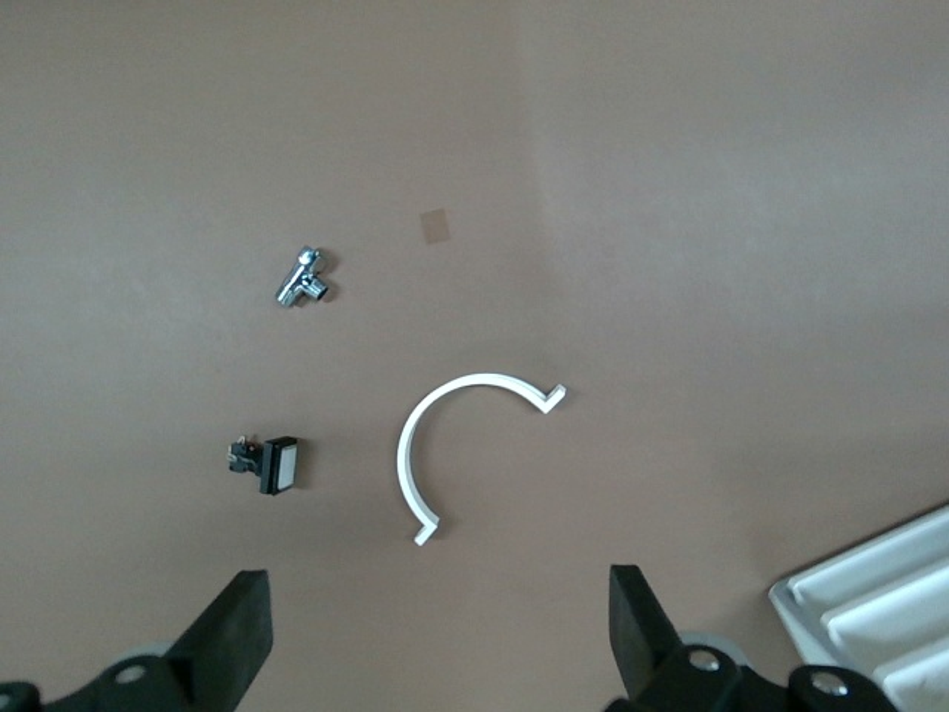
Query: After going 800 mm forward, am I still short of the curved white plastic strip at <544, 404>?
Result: No
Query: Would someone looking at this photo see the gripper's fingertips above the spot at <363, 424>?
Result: No.
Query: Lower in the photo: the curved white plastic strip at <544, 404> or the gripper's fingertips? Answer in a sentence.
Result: The gripper's fingertips are lower in the photo.
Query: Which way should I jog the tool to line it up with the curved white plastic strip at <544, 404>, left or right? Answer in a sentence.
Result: Measured against the claw, the curved white plastic strip at <544, 404> lies right.
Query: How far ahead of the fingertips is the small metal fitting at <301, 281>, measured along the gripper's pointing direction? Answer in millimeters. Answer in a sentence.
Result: Counting only the direction the gripper points, the small metal fitting at <301, 281> is ahead of the jaw tips by 377 mm.
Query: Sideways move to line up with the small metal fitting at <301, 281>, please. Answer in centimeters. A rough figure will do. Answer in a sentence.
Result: Laterally, the small metal fitting at <301, 281> lies away from the gripper tips by 15 cm left.
